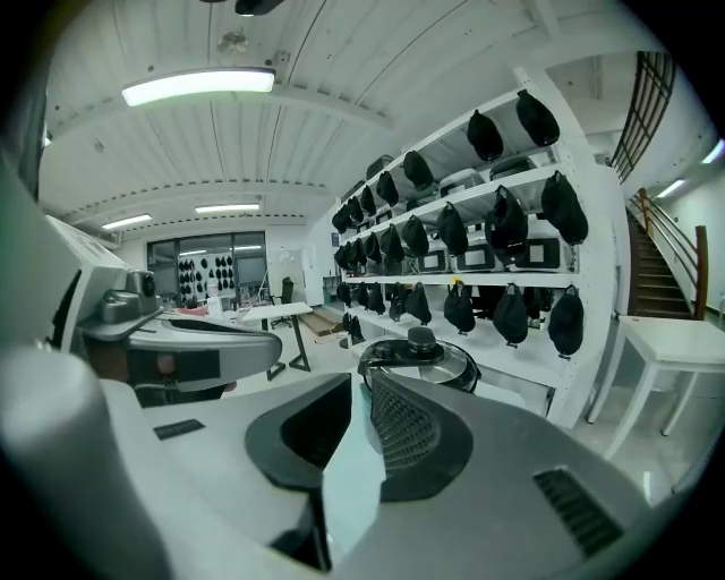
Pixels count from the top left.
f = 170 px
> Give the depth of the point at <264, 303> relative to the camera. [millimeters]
around 4305 mm
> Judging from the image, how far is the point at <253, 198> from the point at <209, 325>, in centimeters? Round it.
around 426 cm
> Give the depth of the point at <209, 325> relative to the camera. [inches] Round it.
around 5 in
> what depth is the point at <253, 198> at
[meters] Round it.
around 3.15 m
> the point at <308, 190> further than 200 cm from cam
yes
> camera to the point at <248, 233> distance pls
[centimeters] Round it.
around 436 cm
